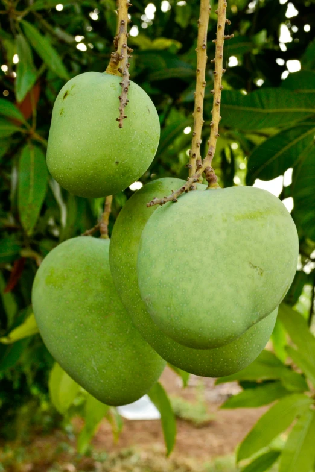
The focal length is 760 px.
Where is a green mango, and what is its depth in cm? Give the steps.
Position in the image: (138, 308)
Endpoints: (118, 216), (225, 374)
Size in pixels = sqrt((225 - 118)**2 + (374 - 216)**2) = 191 px
Physical size ~ 11.6 cm
Depth = focal length * physical size / size in pixels = 760 * 11.6 / 191 = 46.2 cm
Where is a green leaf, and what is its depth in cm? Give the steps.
Position in the image: (31, 185)
Endpoints: (29, 234), (32, 144)
Size in pixels = sqrt((32 - 29)**2 + (234 - 144)**2) = 90 px
Physical size ~ 8.5 cm
Depth = focal length * physical size / size in pixels = 760 * 8.5 / 90 = 71.8 cm
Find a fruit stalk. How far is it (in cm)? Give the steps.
Position in the image: (105, 217)
Endpoints: (102, 237), (109, 195)
Size in pixels = sqrt((109 - 102)**2 + (237 - 195)**2) = 43 px
Physical size ~ 3.2 cm
Depth = focal length * physical size / size in pixels = 760 * 3.2 / 43 = 56.6 cm
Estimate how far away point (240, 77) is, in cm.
82.3
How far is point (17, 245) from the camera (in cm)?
82.5
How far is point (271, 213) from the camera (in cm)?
41.8
